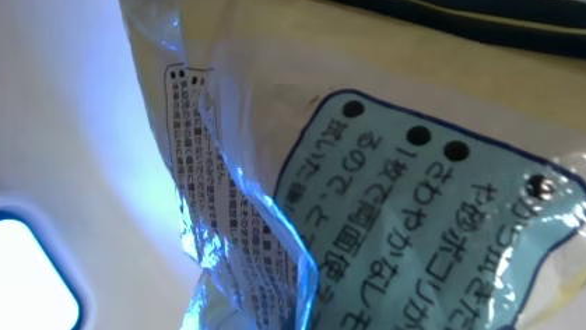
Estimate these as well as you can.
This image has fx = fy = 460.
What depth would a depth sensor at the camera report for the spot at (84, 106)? about 24.8 centimetres
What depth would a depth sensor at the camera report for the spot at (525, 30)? about 7.0 centimetres
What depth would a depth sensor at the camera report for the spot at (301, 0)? about 8.5 centimetres
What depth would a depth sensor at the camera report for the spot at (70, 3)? about 22.5 centimetres
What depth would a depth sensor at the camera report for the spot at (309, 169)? about 7.0 centimetres
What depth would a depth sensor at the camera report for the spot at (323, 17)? about 8.1 centimetres
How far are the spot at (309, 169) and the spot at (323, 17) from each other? about 3.0 centimetres
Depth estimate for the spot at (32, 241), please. about 23.7 centimetres
